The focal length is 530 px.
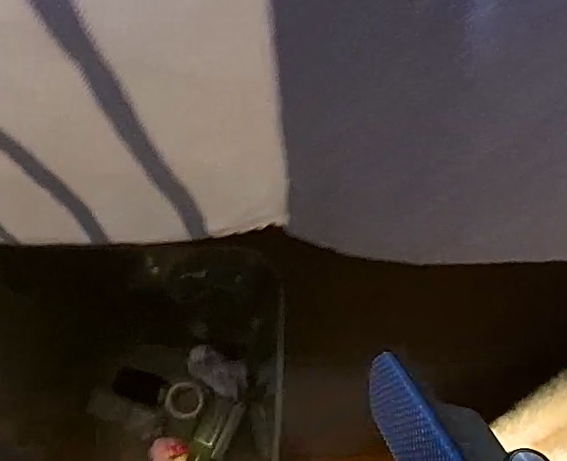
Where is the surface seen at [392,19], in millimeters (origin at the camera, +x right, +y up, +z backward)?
(25, 45, -107)

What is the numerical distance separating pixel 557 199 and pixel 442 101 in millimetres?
83

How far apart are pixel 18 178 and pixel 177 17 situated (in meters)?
0.12

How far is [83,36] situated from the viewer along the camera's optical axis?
0.363 ft

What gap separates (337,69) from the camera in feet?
0.41

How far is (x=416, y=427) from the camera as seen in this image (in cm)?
9.4

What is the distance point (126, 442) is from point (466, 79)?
40.7 centimetres

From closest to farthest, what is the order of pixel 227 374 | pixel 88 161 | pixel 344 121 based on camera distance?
1. pixel 344 121
2. pixel 88 161
3. pixel 227 374

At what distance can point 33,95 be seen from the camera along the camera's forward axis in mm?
135

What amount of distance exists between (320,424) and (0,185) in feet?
0.96

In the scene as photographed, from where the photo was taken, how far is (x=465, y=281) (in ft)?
1.35

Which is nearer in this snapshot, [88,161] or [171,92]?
[171,92]

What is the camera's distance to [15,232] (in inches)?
9.79

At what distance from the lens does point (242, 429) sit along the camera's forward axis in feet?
1.38

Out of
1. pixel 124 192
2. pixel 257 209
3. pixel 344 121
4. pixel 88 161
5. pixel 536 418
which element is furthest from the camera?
pixel 536 418

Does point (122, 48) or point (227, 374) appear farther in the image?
point (227, 374)

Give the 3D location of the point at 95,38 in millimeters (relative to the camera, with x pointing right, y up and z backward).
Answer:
(-42, 45, -111)

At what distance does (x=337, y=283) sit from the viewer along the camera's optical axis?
401 mm

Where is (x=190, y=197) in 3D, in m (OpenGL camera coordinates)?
(-0.038, 0.013, -0.212)

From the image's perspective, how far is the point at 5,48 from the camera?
11.4cm

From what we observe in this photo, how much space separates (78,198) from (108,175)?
32 mm

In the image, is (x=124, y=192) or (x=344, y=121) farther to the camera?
(x=124, y=192)

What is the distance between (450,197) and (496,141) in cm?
4.4
